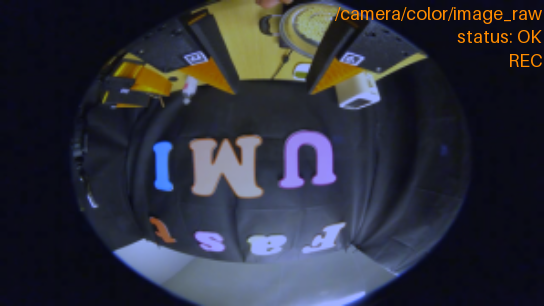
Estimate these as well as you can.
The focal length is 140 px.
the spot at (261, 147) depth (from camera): 22.5 in
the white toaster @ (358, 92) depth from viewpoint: 15.8 in
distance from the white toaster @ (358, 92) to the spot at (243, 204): 28.2 in
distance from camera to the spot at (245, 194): 21.9 in
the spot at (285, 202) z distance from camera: 22.9 in
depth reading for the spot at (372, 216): 23.1 in
